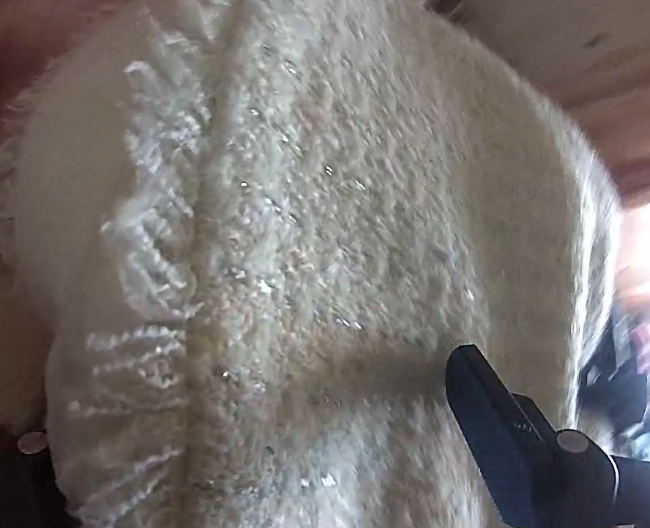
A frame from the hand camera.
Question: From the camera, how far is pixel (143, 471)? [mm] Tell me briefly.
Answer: Pixel (143, 471) has a depth from the camera of 68 millimetres.

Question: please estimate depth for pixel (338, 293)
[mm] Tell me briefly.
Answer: The photo places pixel (338, 293) at a depth of 103 millimetres.

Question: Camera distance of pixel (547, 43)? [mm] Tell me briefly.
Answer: Pixel (547, 43) sits 1224 millimetres from the camera.

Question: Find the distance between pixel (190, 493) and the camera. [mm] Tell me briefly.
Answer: The range from the camera to pixel (190, 493) is 73 millimetres.

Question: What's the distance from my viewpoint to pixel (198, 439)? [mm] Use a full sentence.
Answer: From the look of it, pixel (198, 439) is 75 millimetres from the camera.

